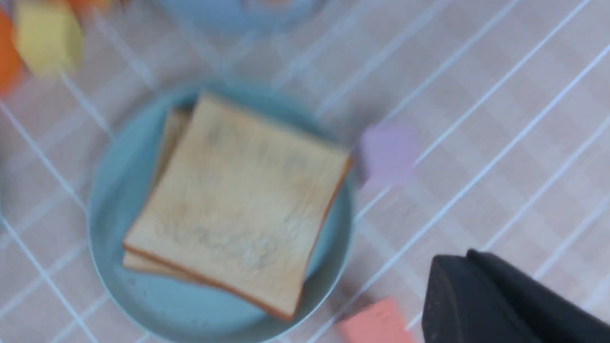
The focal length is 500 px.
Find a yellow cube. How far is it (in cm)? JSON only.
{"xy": [47, 35], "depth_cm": 35.1}
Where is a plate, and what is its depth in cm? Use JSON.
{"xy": [129, 276], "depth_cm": 33.3}
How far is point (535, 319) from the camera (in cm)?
9.1
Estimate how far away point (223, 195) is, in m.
0.306
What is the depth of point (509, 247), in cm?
35.5
